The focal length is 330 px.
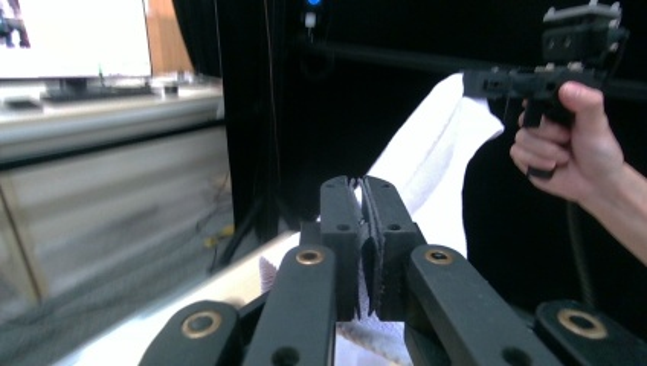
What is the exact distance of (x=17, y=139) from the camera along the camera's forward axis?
1.018 metres

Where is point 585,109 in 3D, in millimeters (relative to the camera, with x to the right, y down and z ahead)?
(237, -68, 298)

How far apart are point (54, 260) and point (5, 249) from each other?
37.5 cm

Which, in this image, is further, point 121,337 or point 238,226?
point 238,226

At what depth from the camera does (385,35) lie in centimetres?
110.5

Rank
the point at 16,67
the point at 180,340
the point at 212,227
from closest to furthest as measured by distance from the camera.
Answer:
the point at 180,340 < the point at 16,67 < the point at 212,227

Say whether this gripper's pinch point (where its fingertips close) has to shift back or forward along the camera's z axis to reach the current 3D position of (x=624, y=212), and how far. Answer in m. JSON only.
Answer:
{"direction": "forward", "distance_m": 0.226}

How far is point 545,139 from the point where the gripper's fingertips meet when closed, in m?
0.303

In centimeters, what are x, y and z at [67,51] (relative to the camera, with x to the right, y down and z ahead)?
(-109.7, -56.8, 140.8)

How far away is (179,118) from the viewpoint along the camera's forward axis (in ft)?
4.794

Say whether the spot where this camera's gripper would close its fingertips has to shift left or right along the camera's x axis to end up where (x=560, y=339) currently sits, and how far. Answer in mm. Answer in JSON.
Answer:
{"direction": "right", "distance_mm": 25}

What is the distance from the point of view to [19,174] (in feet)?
3.735

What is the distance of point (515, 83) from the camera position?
303 mm

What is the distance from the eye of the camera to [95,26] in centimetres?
146.1

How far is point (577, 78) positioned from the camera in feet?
1.011

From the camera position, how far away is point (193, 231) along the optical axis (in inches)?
73.06

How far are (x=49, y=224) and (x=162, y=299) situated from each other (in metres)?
0.518

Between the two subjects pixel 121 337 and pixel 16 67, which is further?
pixel 16 67

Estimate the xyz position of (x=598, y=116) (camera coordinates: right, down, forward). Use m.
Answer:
(0.254, -0.062, 0.303)

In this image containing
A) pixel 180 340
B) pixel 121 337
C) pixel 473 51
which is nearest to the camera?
pixel 180 340

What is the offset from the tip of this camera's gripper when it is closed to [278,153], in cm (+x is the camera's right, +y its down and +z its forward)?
(-22.3, -14.9, 144.9)

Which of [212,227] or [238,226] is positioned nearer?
[238,226]

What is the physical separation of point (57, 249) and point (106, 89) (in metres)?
0.798

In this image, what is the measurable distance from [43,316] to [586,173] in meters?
1.698

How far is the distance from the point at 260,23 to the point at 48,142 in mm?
839

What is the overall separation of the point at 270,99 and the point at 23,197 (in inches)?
38.02

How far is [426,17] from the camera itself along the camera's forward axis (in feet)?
3.307
